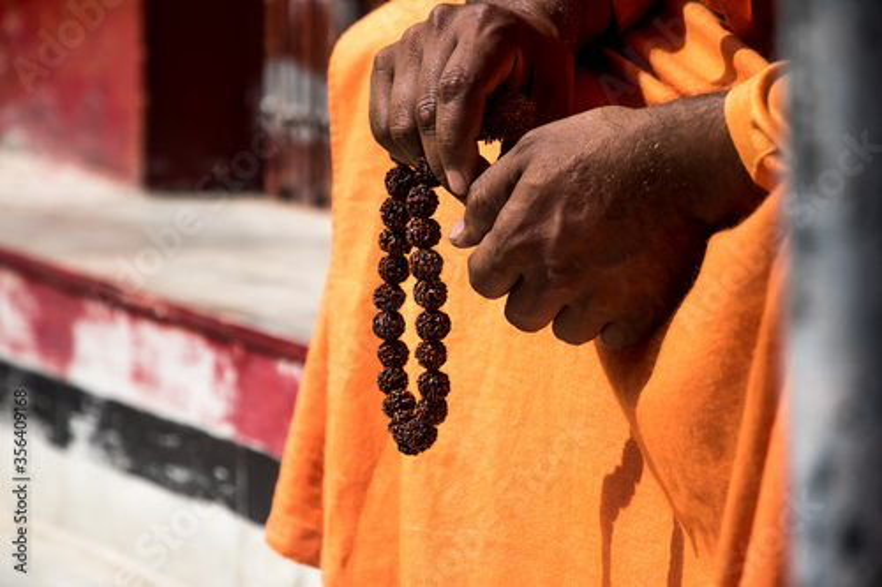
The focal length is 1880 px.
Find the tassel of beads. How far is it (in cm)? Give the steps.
Pixel: (427, 293)
Edges: (406, 166), (413, 452)
Size in pixels = sqrt((413 - 406)**2 + (452 - 166)**2) = 286 px
Physical size ~ 12.8 cm
Depth = focal length * physical size / size in pixels = 1880 * 12.8 / 286 = 84.1 cm
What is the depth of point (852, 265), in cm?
48.0
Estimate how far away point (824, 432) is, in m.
0.48
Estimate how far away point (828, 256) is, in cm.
48.3
